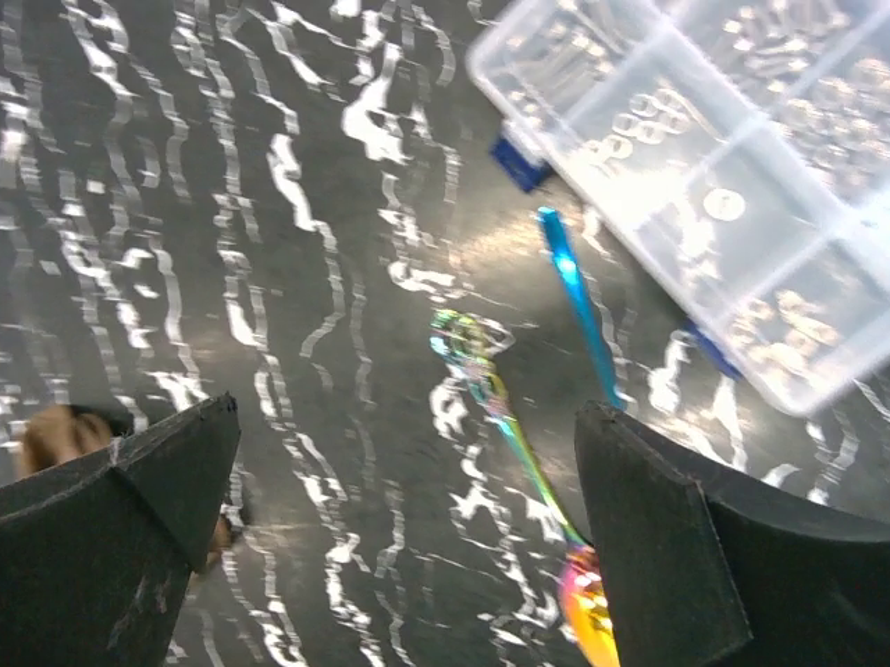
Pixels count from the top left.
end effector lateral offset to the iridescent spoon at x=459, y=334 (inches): right by 0.9
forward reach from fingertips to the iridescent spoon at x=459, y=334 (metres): 0.117
